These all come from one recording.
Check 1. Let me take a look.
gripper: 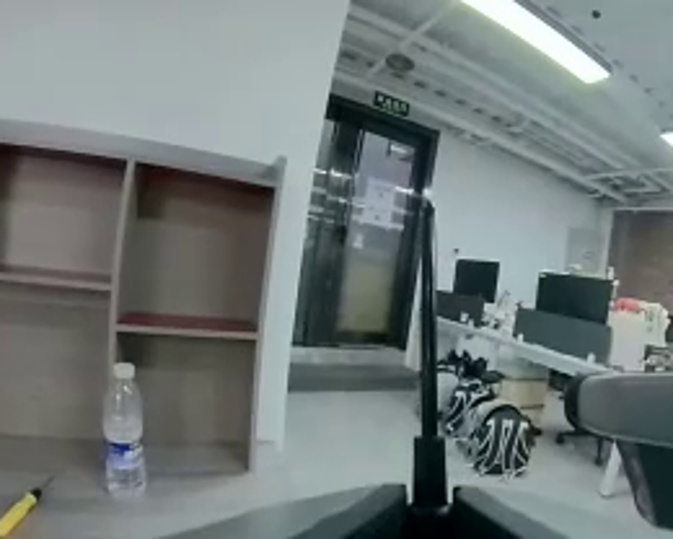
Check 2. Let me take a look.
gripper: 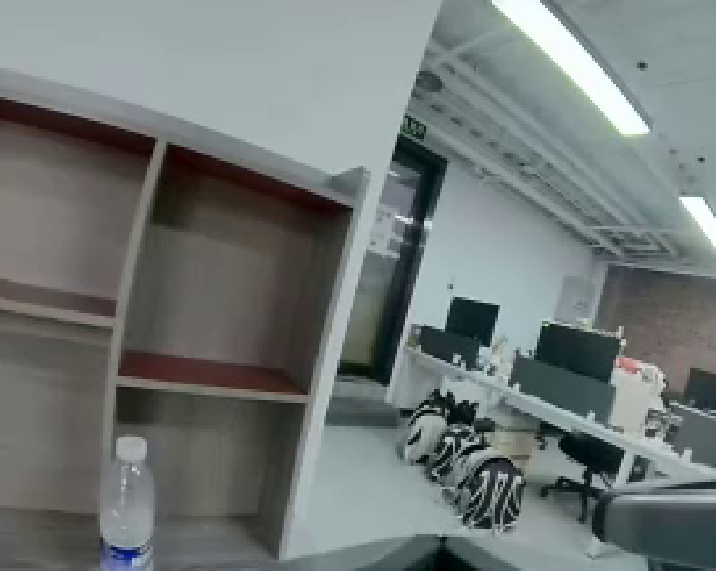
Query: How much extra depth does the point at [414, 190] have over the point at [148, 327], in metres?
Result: 2.99
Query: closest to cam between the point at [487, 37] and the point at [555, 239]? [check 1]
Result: point at [487, 37]
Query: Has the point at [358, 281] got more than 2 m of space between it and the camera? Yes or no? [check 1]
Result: Yes.
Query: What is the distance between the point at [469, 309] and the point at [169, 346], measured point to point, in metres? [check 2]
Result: 2.88
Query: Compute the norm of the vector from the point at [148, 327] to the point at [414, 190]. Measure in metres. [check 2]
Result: 3.22
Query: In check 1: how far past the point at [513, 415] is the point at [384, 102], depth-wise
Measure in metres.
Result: 0.97
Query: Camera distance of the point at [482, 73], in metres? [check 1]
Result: 2.51
